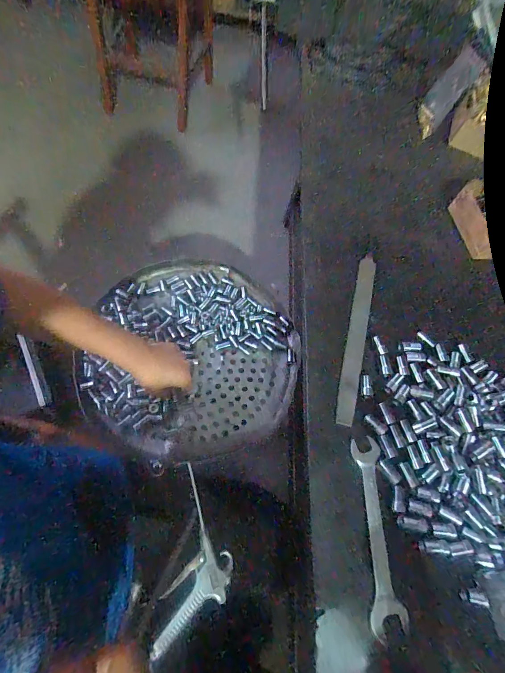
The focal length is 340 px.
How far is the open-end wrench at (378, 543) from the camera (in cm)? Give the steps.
Opposite edges: (362, 442), (384, 639)
Actual size parallel to the image plane ≈ 20.5 cm
Size in pixels = √((384 - 362)² + (639 - 442)²) = 198 px
Depth = focal length × actual size / size in pixels = 340 × 20.5 / 198 = 35.2 cm
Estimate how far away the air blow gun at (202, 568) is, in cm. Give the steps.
Opposite edges: (191, 465), (150, 663)
Actual size parallel to the image plane ≈ 26.1 cm
Size in pixels = √((191 - 150)² + (663 - 465)²) = 202 px
Depth = focal length × actual size / size in pixels = 340 × 26.1 / 202 = 43.9 cm
